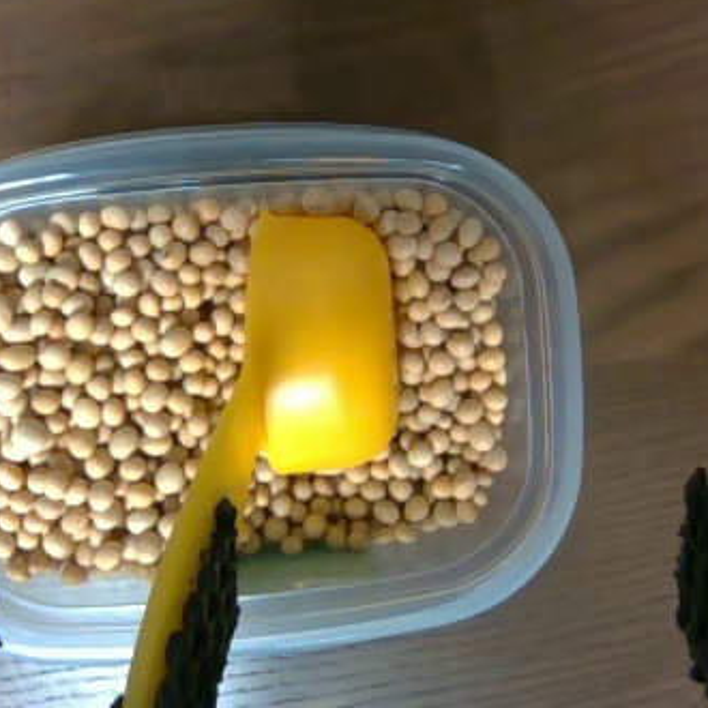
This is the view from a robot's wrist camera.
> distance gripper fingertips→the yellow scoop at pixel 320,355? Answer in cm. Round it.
6 cm, roughly.
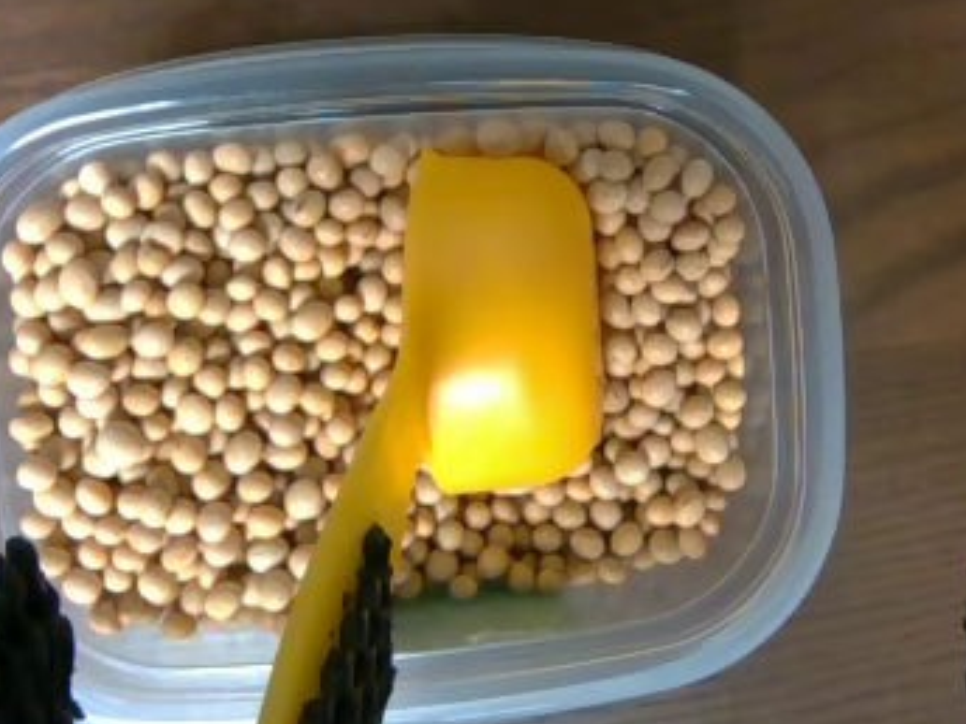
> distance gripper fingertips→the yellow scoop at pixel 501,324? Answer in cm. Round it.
6 cm, roughly.
